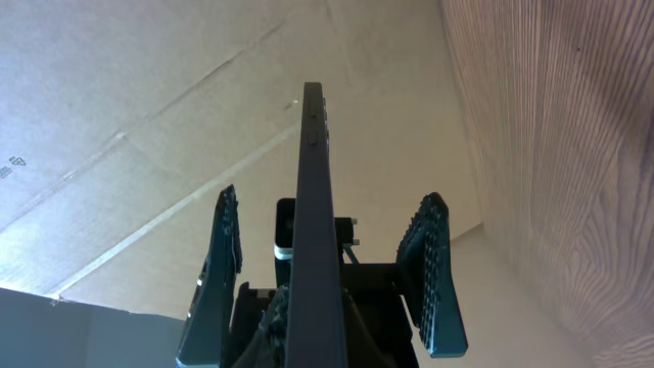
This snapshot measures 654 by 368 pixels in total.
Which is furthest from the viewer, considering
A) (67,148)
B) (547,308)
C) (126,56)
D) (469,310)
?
(469,310)

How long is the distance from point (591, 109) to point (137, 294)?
2.448 feet

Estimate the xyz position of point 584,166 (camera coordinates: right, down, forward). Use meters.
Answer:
(0.269, -0.017, 0.339)

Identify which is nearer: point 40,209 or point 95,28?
point 95,28

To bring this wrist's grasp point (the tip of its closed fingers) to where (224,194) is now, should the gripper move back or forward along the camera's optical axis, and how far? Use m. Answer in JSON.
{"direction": "forward", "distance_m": 0.047}

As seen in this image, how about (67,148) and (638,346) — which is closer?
(67,148)

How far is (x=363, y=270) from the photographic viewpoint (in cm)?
20.8

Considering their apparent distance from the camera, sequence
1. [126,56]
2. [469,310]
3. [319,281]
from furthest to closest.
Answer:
1. [469,310]
2. [126,56]
3. [319,281]

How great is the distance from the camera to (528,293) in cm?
88.6

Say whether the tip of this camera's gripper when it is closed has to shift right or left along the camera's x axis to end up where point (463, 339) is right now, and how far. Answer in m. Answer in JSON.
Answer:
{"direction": "right", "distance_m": 0.067}

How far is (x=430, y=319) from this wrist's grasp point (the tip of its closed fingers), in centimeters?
8.7

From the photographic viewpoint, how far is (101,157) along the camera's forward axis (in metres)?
0.41

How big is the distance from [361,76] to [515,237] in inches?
20.68

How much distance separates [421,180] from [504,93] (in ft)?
1.02

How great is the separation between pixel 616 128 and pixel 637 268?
197 millimetres

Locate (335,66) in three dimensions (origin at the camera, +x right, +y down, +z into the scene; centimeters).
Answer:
(1.6, -15.1, 43.4)

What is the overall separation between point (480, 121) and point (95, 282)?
2.296 ft

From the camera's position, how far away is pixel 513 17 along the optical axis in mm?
303

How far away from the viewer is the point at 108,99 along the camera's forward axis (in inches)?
14.36

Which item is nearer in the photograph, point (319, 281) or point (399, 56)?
point (319, 281)

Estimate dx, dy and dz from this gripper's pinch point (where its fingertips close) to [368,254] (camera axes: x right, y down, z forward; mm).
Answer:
(115, 148, 754)

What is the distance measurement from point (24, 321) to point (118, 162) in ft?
9.53

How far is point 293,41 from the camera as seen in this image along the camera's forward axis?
15.36 inches

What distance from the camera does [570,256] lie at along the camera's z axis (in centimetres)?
50.2

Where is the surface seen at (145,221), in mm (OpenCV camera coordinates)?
(-276, 60, 510)

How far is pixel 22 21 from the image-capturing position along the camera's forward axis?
293 mm

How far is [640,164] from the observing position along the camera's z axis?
0.880ft
